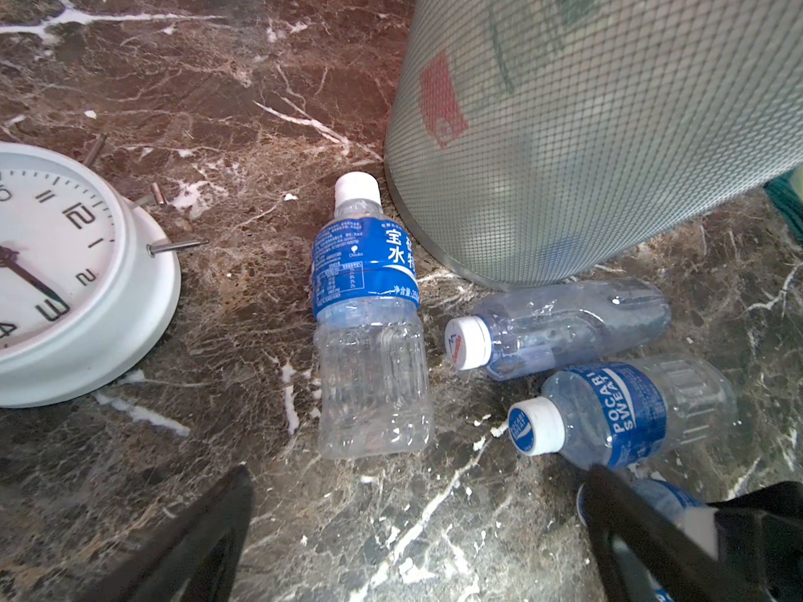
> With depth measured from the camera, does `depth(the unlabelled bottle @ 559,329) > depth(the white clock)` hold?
Yes.
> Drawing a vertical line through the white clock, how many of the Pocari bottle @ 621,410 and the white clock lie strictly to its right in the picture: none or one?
One.
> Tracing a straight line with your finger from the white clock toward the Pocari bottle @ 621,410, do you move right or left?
Right.
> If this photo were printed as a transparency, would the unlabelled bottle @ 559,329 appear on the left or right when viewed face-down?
Left.
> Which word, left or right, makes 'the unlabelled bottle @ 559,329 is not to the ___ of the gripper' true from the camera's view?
Left.
